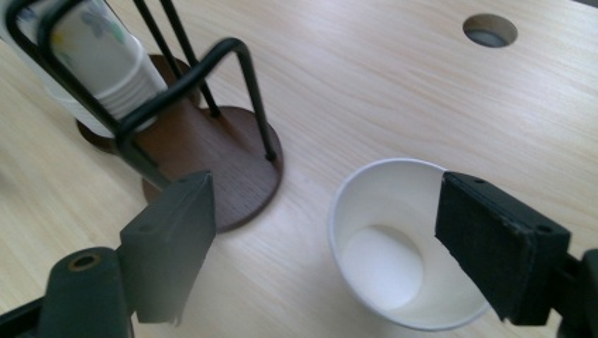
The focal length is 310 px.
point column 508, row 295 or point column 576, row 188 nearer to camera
Point column 508, row 295.
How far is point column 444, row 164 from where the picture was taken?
22.7 centimetres.
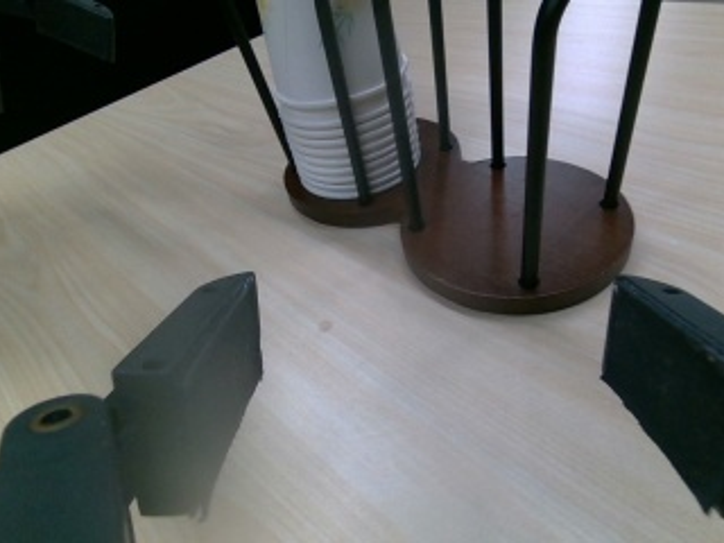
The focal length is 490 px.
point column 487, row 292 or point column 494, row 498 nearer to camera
Point column 494, row 498.
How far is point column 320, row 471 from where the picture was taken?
16.9 centimetres.
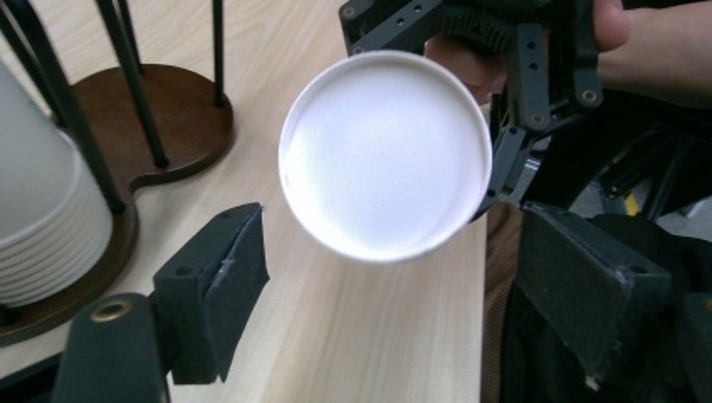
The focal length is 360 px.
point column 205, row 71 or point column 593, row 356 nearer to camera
Point column 593, row 356.
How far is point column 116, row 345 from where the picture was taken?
5.4 centimetres.
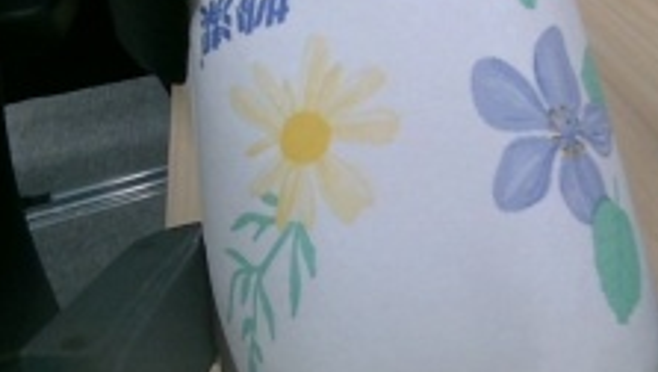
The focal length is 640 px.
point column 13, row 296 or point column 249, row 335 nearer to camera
Point column 249, row 335.
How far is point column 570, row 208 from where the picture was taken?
6.6 centimetres.
